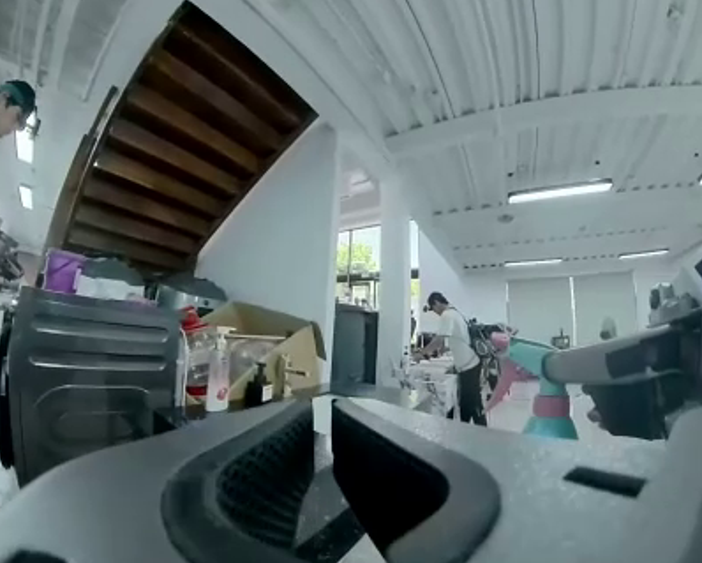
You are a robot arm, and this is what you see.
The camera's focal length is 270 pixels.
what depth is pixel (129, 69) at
I'd estimate 106.9 centimetres.
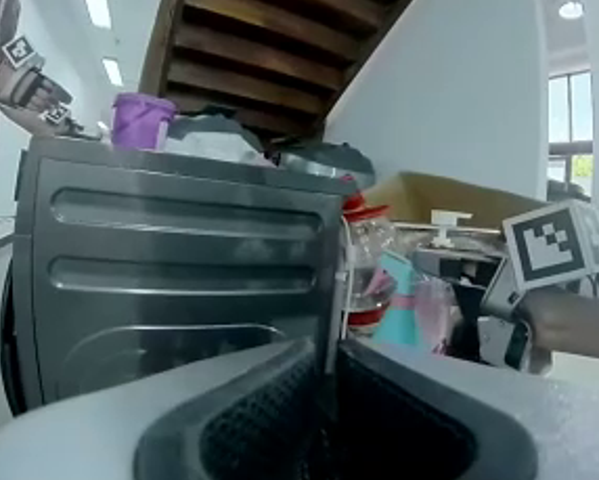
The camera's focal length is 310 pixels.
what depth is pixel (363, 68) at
I'd estimate 196.4 centimetres.
